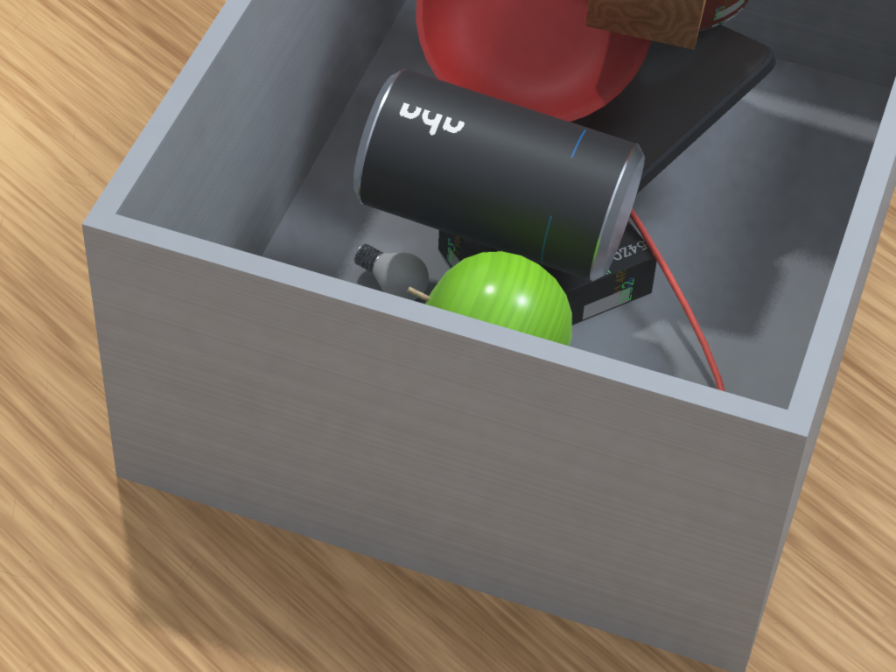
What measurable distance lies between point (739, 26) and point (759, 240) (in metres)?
0.15

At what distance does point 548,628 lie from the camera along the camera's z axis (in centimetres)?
95.2

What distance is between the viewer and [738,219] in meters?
1.11

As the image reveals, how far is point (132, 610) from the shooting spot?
0.95 m

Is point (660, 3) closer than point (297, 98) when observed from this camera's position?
Yes

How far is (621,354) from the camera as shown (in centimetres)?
105.2

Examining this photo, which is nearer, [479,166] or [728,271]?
[479,166]

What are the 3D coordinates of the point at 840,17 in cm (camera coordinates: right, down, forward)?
(21.1, -17.1, 115.9)

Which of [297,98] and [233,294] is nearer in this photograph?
[233,294]

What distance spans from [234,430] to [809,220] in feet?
1.14

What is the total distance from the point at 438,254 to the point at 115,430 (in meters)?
0.21

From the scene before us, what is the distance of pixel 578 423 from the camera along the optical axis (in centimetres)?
85.1

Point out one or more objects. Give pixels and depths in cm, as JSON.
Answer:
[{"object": "can", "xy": [498, 173], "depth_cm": 96.4}]

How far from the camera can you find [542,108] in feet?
3.43

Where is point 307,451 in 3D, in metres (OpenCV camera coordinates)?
(-0.061, 0.050, 0.930)

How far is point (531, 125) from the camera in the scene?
97.3 cm

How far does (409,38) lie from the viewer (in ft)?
3.92

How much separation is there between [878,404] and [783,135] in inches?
7.23
